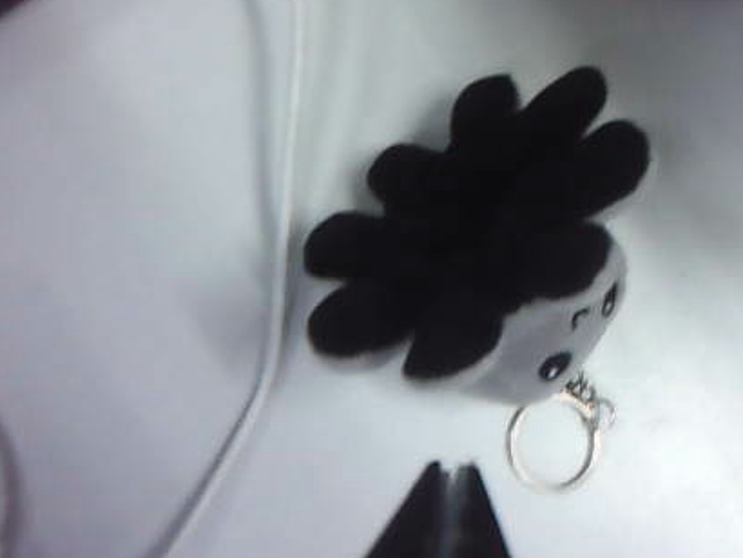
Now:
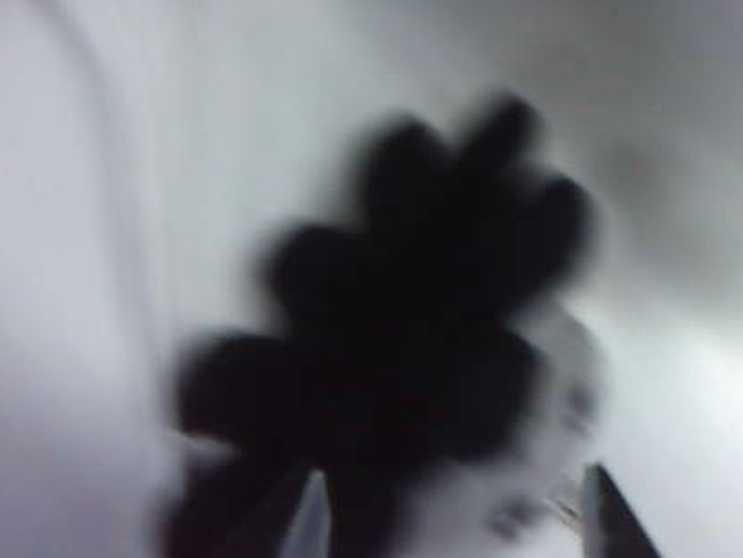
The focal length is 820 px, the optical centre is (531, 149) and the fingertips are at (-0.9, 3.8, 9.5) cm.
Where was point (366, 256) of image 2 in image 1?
[465, 169]
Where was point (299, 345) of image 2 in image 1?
[402, 223]
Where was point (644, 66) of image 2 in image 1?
[681, 70]
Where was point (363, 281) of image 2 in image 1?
[460, 186]
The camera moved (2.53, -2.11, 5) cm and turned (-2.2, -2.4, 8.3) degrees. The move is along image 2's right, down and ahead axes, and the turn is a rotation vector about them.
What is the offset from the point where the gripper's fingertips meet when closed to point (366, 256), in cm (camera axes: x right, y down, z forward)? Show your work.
Same point in image 1: (465, 169)
Lens distortion: small
With the camera's turn undone = (465, 169) rotated by (2.2, 2.4, -8.3) degrees = (501, 144)
Shift in x = 501 - 366 = 135 px
Pixels from centre = 501 - 531 = -30 px
Depth = (focal length * move right - pixels from centre * move ahead) / shift = (820 * 2.53 - (-30) * 5) / 135 = (2074.6 - (-150)) / 135 = 2224.6 / 135 = 16.5 cm
Right of the camera = (x - centre x) * depth / focal length = (366 - 531) * 16.5 / 820 = -3.3 cm
Down from the camera = (y - centre y) * depth / focal length = (256 - 149) * 16.5 / 820 = 2.2 cm
Offset = (right, down, depth) - fingertips = (-3.3, 2.2, 16.5) - (-0.9, 3.8, 9.5) = (-2.4, -1.6, 7.0) cm
Between the fingers? no
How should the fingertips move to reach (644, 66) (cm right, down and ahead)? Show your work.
Same point in image 1: (681, 70)
Lens distortion: small
With the camera's turn undone = (681, 70) rotated by (2.2, 2.4, -8.3) degrees = (702, 14)
Shift in x = 702 - 644 = 58 px
Pixels from centre = 702 - 531 = 171 px
Depth = (focal length * move right - pixels from centre * move ahead) / shift = (820 * 2.53 - 171 * 5) / 58 = (2074.6 - 855) / 58 = 1219.6 / 58 = 21.0 cm
Right of the camera = (x - centre x) * depth / focal length = (644 - 531) * 21.0 / 820 = 2.9 cm
Down from the camera = (y - centre y) * depth / focal length = (66 - 149) * 21.0 / 820 = -2.1 cm
Offset = (right, down, depth) - fingertips = (2.9, -2.1, 21.0) - (-0.9, 3.8, 9.5) = (3.8, -5.9, 11.5) cm
Between the fingers? no
